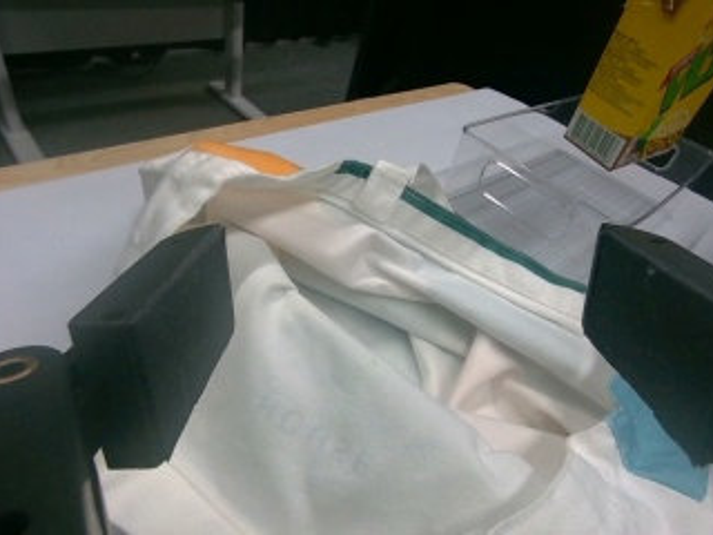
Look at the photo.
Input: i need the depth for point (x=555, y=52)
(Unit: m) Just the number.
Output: 1.160
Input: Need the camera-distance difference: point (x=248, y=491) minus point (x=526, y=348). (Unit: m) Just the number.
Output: -0.083
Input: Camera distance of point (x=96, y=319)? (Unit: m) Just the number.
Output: 0.069
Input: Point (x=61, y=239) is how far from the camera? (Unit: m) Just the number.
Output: 0.337
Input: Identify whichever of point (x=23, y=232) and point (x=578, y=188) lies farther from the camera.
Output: point (x=578, y=188)
